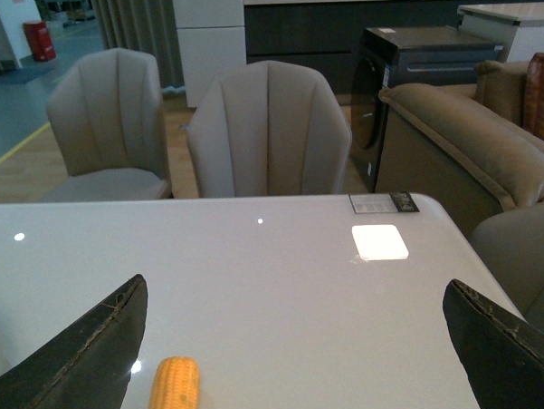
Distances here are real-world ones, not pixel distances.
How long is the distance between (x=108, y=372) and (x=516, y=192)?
118.3 cm

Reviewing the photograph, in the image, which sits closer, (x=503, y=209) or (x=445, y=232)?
(x=445, y=232)

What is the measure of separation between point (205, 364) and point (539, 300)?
602 mm

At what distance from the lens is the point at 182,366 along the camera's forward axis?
39.4 cm

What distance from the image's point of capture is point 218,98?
1.039 metres

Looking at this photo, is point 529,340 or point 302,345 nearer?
point 529,340

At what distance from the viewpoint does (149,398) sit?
37.1cm

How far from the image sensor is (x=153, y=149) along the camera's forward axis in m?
1.456

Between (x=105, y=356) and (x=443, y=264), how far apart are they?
2.172 feet

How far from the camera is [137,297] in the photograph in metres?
0.091

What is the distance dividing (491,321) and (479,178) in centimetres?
123.2

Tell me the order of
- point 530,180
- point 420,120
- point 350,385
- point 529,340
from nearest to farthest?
point 529,340 → point 350,385 → point 530,180 → point 420,120

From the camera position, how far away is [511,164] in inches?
41.65

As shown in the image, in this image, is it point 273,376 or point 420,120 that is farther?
point 420,120

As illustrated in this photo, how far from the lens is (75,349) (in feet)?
0.227

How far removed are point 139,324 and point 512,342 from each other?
87 mm

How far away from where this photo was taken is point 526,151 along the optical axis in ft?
3.489

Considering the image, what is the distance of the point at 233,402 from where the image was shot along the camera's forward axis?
16.29 inches

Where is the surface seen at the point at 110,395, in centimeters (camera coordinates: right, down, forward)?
(-3.7, 4.3, 8.0)

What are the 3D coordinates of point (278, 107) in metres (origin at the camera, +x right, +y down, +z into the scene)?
(0.018, -0.285, 1.064)

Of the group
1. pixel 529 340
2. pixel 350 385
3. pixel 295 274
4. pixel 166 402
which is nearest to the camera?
pixel 529 340

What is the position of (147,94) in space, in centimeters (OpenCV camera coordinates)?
(-46.5, -40.7, 133.1)

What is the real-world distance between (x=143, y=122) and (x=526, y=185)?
1292 millimetres
